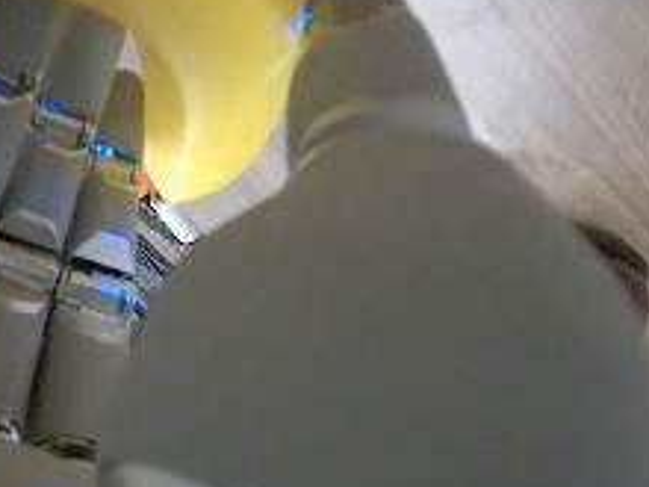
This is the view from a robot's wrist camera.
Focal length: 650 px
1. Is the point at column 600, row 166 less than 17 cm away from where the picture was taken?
no
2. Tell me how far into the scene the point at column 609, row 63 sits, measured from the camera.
27.2 cm
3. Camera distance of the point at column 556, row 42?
27.4 cm
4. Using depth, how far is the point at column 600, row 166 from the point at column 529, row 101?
3.7 cm
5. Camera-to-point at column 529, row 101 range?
30.3 cm
